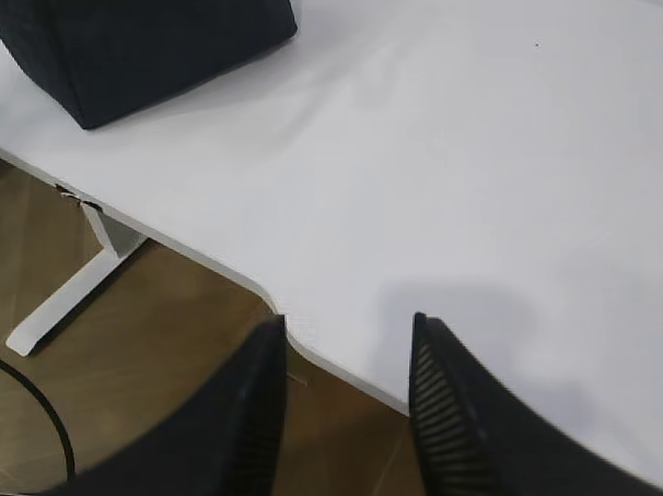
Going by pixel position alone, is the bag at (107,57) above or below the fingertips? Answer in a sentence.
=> The bag at (107,57) appears above the fingertips in the frame.
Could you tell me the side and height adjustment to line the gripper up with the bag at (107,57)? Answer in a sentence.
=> Shift 182mm left and 30mm up.
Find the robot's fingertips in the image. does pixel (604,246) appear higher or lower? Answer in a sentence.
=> Pixel (604,246) is higher in the image.
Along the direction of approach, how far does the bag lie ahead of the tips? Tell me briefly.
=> Estimated 355mm.
